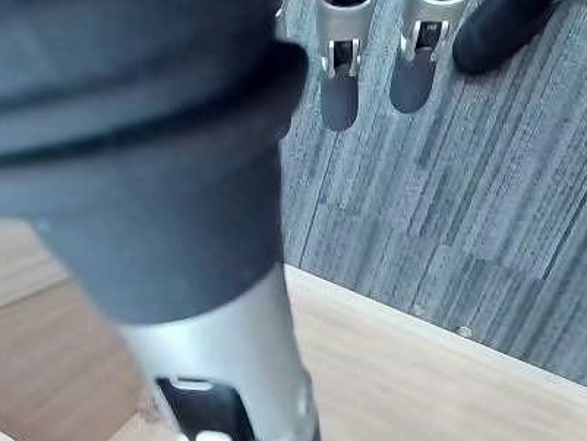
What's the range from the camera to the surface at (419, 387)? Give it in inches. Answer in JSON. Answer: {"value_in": 23.2}
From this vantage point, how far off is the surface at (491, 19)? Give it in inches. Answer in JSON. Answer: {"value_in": 19.8}
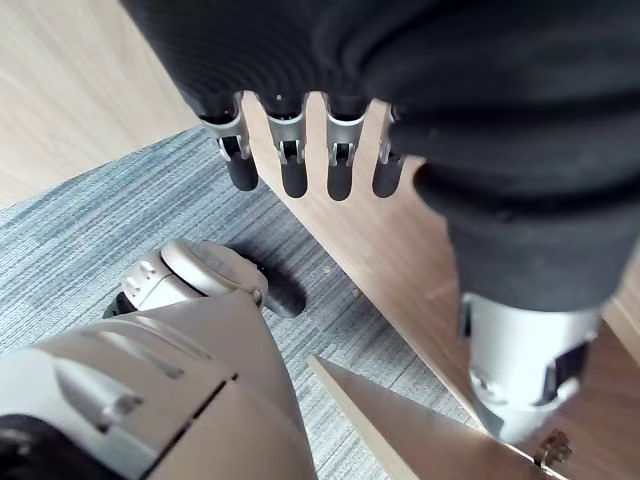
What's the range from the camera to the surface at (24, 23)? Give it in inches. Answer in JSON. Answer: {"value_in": 9.5}
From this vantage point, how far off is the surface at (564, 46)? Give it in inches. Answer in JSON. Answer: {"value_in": 1.4}
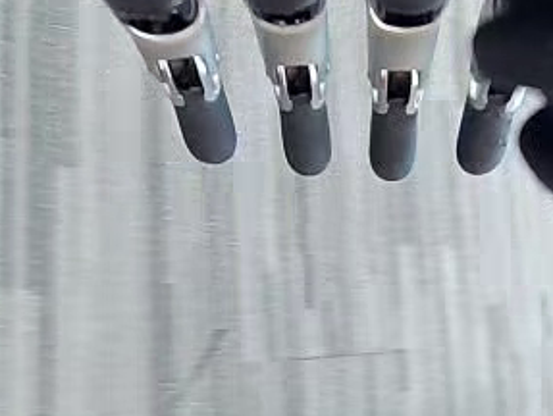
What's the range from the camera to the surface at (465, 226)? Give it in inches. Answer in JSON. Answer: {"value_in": 42.0}
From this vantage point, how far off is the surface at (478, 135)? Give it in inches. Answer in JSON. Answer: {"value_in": 5.1}
